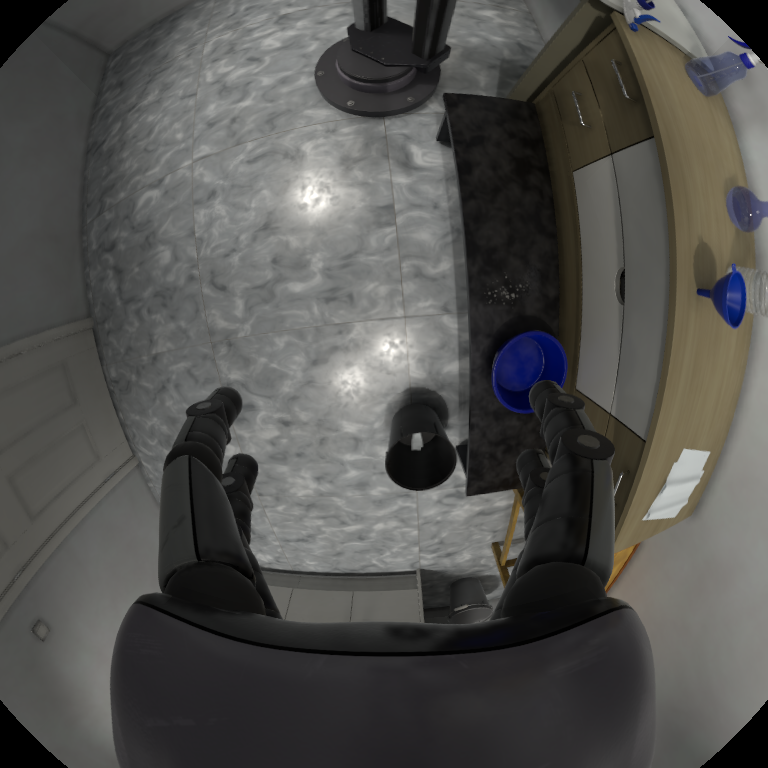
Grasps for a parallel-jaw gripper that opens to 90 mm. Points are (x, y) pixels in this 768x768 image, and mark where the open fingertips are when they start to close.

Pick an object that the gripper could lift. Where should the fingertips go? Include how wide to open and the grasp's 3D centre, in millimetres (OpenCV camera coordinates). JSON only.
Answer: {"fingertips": [[709, 309], [724, 270]], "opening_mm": 86, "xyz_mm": [508, -145, 232]}

